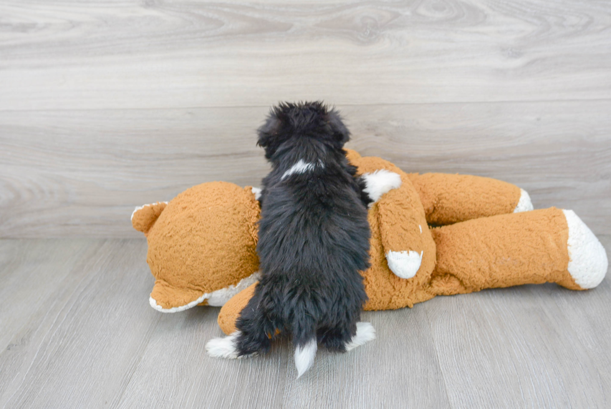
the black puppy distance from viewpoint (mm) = 588
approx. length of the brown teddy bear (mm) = 573
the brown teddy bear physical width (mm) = 193
